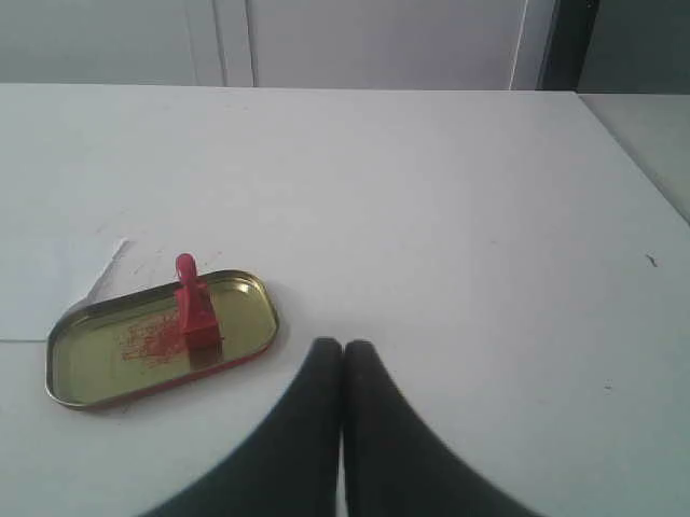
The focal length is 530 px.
the paper at (43, 285) distance from viewpoint (cm): 39.4
camera depth of the red stamp at (193, 306) (cm): 34.5
depth at the point at (207, 172) (cm): 52.0
Distance (the red stamp at (193, 306), the paper at (43, 285)) (cm): 13.2
